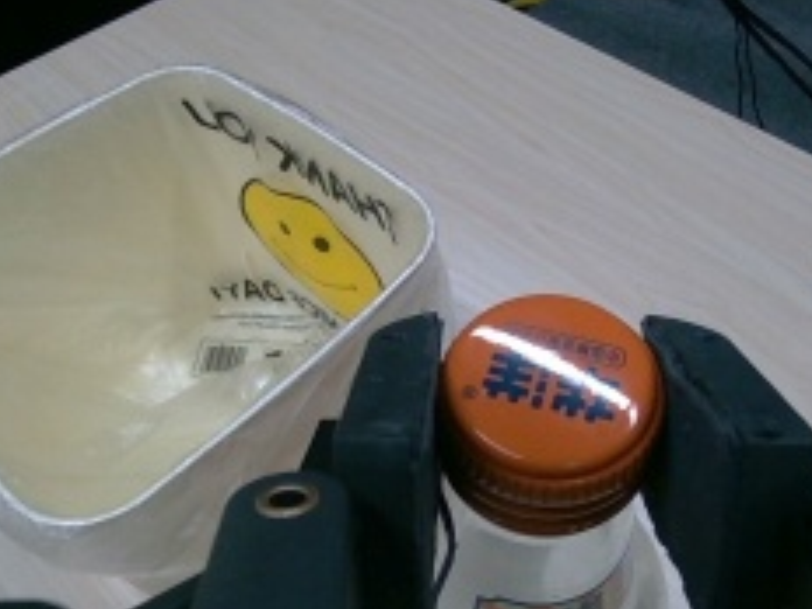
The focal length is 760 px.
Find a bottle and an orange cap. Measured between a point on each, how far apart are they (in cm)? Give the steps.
Bottle: pixel (575, 544), depth: about 9.3 cm
Orange cap: pixel (551, 379), depth: about 9.1 cm
Difference across the image: about 2.1 cm
Depth difference = 9.3 - 9.1 = 0.2 cm
Straight-line distance = sqrt(difference across the image^2 + depth difference^2) = sqrt(2.1^2 + 0.2^2) = 2.1 cm
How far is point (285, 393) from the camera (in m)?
0.220
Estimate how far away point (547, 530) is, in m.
0.088
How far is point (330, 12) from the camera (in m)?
0.586
